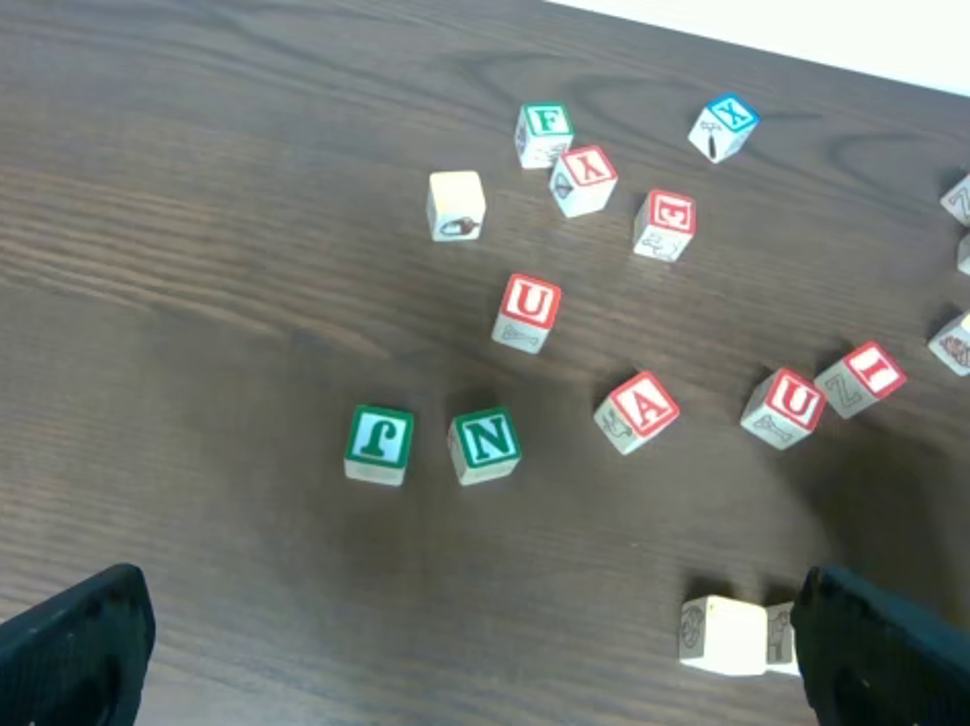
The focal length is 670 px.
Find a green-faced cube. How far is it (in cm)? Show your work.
Pixel: (377, 448)
Edges: (372, 482), (384, 409)
Span in pixels = sqrt((384 - 372)^2 + (482 - 409)^2) = 74 px
Actual span: about 3.8 cm
Distance = focal length * actual span / span in pixels = 670 * 3.8 / 74 = 34.4 cm
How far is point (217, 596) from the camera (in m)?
0.315
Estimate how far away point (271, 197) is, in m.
0.419
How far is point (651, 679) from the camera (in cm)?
32.5
